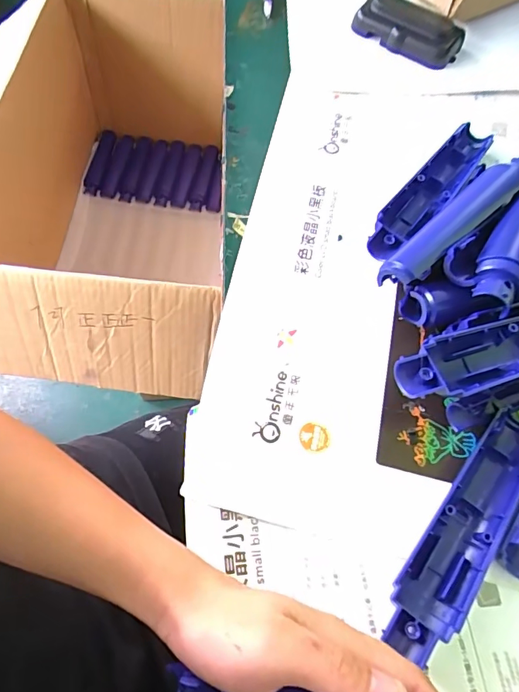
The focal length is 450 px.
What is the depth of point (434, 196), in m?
0.371
